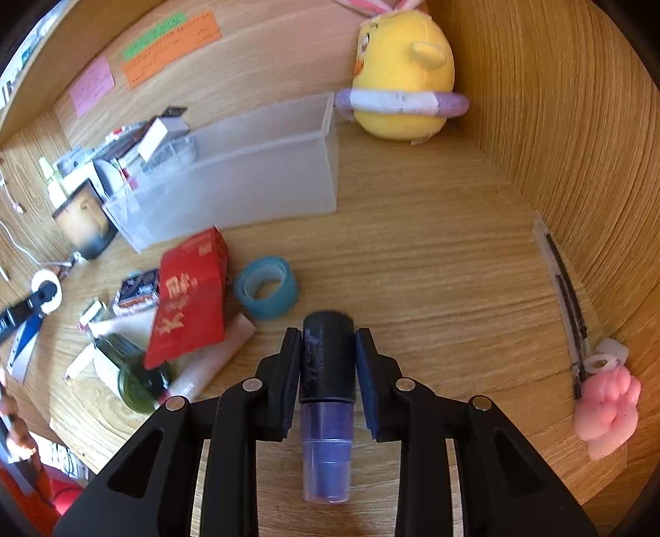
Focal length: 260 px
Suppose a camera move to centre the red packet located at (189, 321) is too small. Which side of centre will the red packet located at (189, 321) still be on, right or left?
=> left
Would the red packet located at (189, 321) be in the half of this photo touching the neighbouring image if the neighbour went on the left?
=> yes
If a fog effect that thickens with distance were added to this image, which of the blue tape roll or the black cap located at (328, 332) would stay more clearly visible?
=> the black cap
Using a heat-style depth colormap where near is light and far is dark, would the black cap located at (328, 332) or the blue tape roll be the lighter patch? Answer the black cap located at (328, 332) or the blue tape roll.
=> the black cap
